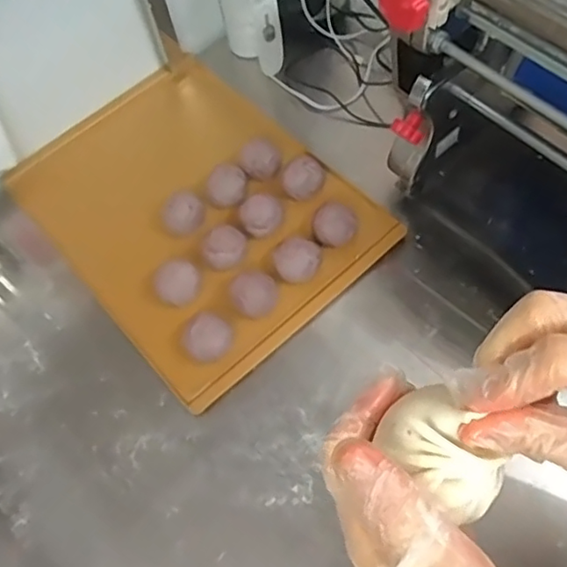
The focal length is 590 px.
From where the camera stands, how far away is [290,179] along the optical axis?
2.381ft

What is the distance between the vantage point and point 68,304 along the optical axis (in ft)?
2.34

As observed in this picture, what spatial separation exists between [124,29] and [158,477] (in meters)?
0.57

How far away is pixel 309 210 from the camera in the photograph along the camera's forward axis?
0.75 metres

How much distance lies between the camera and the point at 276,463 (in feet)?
1.99

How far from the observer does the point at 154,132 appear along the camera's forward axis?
0.85m

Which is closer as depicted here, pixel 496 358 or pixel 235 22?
pixel 496 358

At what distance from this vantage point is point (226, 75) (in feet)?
2.96

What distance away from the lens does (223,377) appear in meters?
0.65

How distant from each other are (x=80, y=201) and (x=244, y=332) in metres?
0.29

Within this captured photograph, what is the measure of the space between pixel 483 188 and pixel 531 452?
1.887 ft

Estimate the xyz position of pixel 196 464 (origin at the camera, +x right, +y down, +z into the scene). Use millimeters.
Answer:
(-90, 187, 614)

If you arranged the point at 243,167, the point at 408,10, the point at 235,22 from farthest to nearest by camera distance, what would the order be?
the point at 235,22 > the point at 243,167 > the point at 408,10

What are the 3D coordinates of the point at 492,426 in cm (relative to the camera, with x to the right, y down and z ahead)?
(8.3, 5.7, 23.6)

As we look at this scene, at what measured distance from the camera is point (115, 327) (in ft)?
2.26

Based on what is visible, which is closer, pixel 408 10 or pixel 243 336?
pixel 408 10

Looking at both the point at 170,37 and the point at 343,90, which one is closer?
the point at 170,37

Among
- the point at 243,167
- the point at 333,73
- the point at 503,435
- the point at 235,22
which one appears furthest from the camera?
the point at 333,73

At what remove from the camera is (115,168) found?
810 mm

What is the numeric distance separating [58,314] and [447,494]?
0.58 metres

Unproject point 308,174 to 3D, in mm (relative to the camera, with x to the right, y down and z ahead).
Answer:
(30, -133, 723)

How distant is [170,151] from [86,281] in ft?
0.76

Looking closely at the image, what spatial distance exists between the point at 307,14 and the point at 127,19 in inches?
9.74
